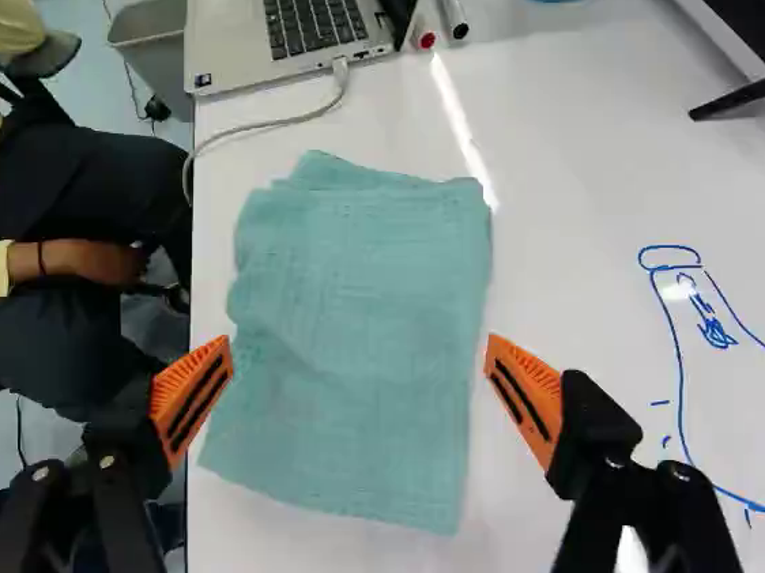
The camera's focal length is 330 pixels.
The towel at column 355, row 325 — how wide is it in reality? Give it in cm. 16 centimetres
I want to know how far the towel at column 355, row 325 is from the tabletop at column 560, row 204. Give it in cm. 19 centimetres
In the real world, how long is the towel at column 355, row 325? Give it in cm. 24 centimetres
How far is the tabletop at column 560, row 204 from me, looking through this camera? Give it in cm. 26 centimetres
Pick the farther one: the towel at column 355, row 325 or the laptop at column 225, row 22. the laptop
